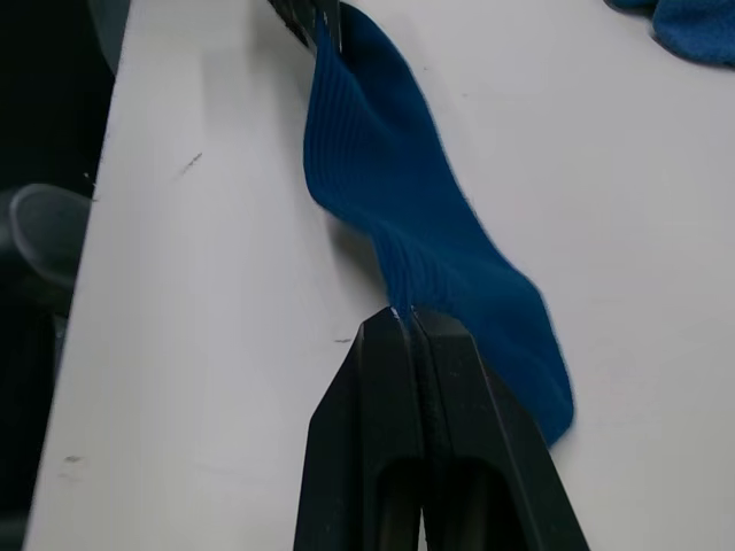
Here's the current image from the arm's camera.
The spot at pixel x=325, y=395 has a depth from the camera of 7 centimeters.
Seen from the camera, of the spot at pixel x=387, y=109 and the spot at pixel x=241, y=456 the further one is the spot at pixel x=387, y=109.
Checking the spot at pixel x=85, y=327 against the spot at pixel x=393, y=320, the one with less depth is the spot at pixel x=393, y=320.
